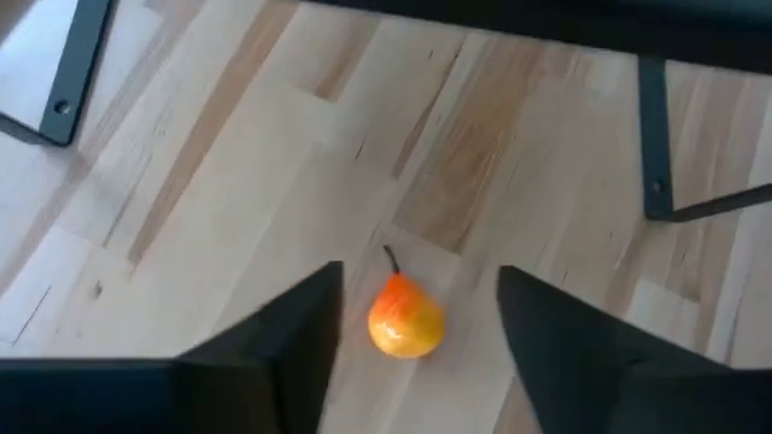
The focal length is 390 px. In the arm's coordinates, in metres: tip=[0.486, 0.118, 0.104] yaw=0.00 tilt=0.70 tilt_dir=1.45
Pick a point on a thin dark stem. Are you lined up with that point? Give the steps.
Thin dark stem: at (392, 259)
Spot straight below the gripper: (400, 313)
Offset right in the picture: about -0.001 m
Offset up in the picture: about 0.026 m
Picture right, in the arm's axes = (cos(yaw), sin(yaw)) = (cos(0.00), sin(0.00)) = (1.000, 0.000)
Picture up, in the arm's axes = (-sin(yaw), cos(yaw)) = (0.000, 1.000)
Move = offset right * picture right + offset up * picture up = -0.001 * (1.000, 0.000) + 0.026 * (0.000, 1.000) = (-0.001, 0.026) m
Goal = tip + move = (0.486, 0.118) + (-0.001, 0.026) = (0.485, 0.144) m
Length of the move = sqrt((-0.001)^2 + 0.026^2) = 0.026 m
Lined up (within 0.02 m)? 0.026 >= 0.02, so no
